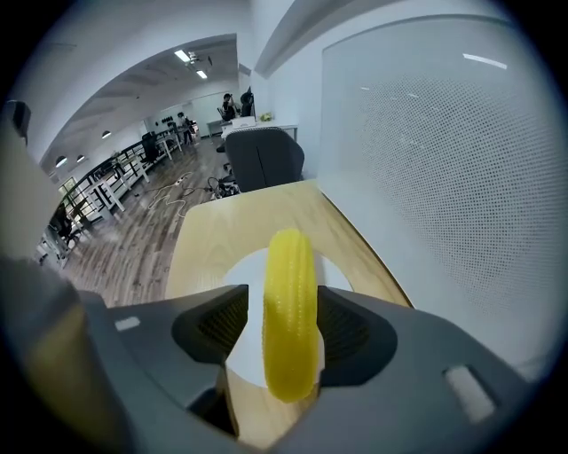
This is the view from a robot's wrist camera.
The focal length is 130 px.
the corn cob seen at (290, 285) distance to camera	100 mm
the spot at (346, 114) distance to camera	130 mm
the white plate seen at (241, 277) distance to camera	144 mm
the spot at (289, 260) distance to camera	115 mm
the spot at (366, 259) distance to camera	159 mm
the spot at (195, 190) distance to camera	1800 mm
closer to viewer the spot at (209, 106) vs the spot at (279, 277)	The spot at (279, 277)
